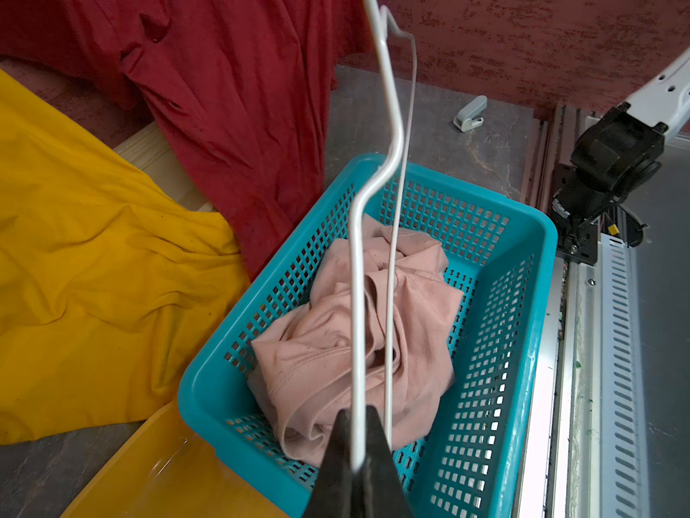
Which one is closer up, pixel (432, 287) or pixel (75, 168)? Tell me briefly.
That would be pixel (432, 287).
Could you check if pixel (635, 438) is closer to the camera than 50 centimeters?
yes
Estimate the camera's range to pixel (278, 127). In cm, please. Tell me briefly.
That's 50.0 centimeters.
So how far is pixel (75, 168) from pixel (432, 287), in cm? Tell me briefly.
It's about 42.7 centimeters.
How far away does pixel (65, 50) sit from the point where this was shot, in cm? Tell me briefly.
Maybe 38.4 centimeters.
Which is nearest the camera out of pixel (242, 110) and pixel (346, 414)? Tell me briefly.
Looks like pixel (346, 414).
